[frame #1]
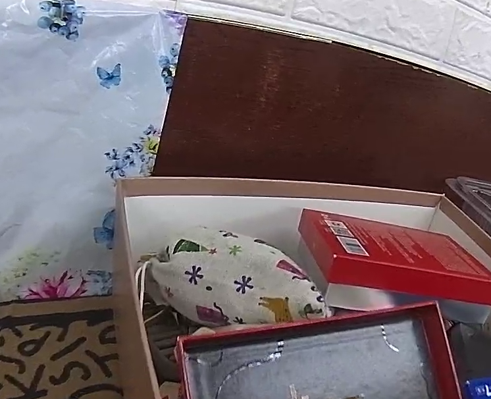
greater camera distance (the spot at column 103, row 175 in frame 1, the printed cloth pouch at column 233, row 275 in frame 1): the spot at column 103, row 175 in frame 1
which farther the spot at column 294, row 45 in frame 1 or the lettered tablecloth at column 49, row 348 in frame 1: the spot at column 294, row 45 in frame 1
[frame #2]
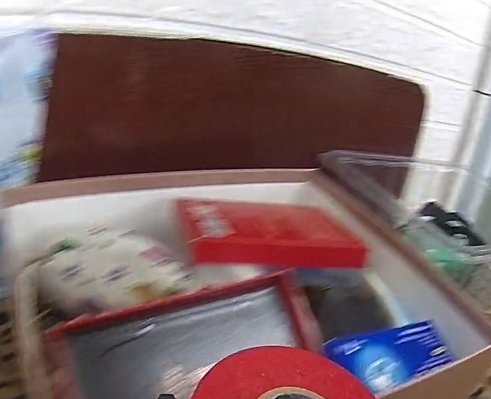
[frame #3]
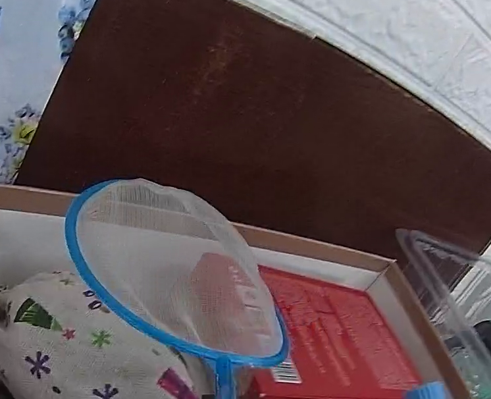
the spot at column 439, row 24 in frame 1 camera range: 482 mm
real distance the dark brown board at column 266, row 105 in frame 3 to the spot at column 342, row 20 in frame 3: 93 mm
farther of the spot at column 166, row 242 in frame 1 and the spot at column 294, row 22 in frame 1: the spot at column 294, row 22 in frame 1
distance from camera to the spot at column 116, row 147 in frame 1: 371 mm
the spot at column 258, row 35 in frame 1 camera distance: 382 mm
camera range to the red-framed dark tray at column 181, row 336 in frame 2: 256 mm
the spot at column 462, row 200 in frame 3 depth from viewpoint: 451 mm
